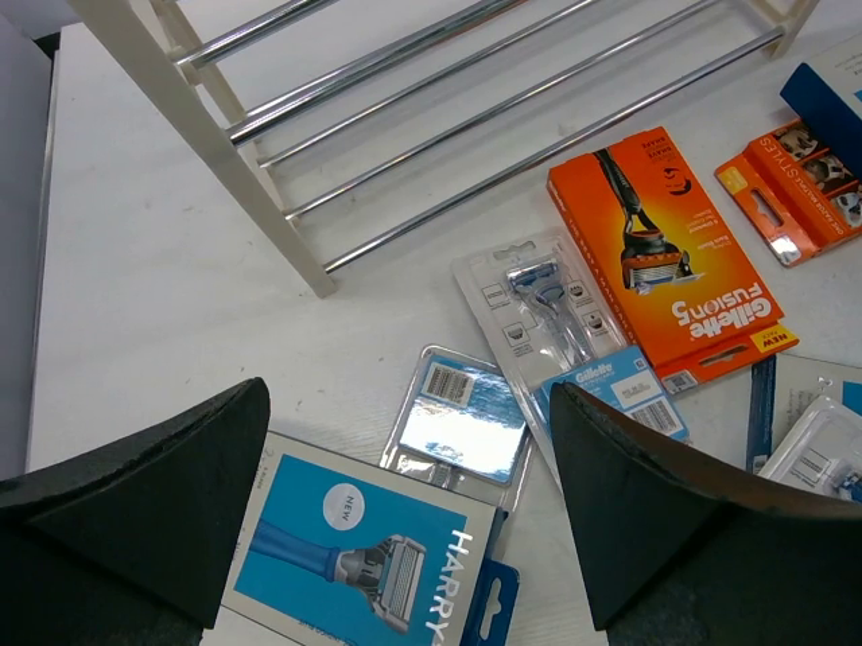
Tell me how wide the orange pack at (687, 295) is. In centimetres, please. Just the number.
10.2
which is nearer, the box at (824, 88) or the blue boxed pack at (360, 555)
blue boxed pack
The orange pack at (687, 295) — real length? In centimetres, please. Just the number.
19.1
